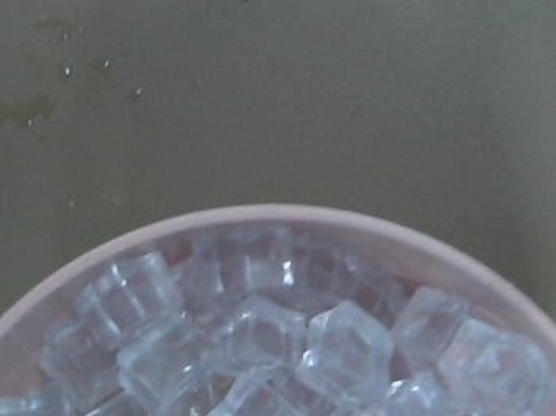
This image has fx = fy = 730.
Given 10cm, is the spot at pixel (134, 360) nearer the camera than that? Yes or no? no
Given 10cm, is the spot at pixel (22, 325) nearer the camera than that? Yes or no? no
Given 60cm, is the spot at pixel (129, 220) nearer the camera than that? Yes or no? yes
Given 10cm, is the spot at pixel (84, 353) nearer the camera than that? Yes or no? no
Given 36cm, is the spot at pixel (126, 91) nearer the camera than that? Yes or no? yes
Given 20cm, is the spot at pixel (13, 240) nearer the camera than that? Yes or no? no
